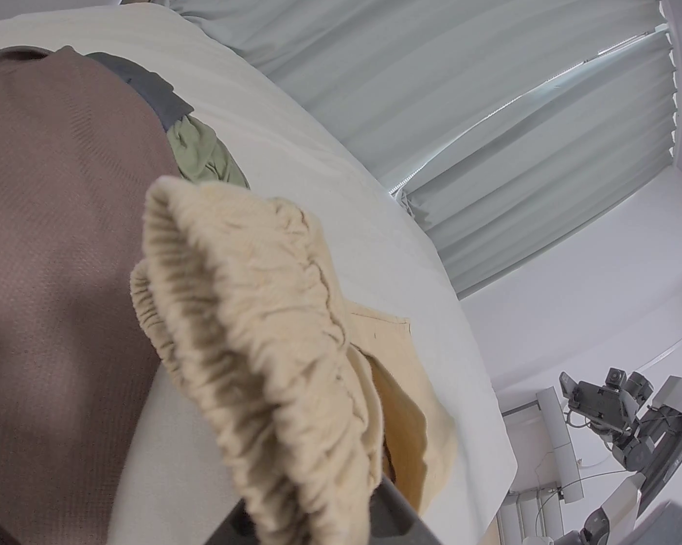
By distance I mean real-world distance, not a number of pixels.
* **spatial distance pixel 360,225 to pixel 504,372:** 195.7 cm
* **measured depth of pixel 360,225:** 59.4 cm
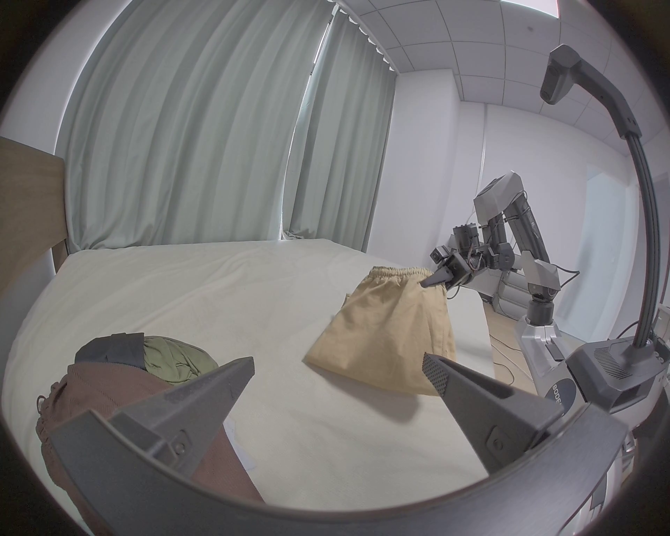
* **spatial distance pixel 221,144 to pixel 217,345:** 114.4 cm
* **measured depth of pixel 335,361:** 30.3 cm
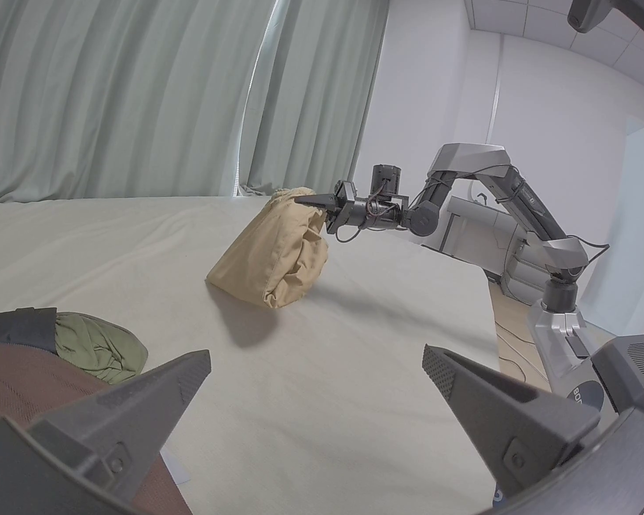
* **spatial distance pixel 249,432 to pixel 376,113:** 251.7 cm
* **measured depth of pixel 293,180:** 179.2 cm
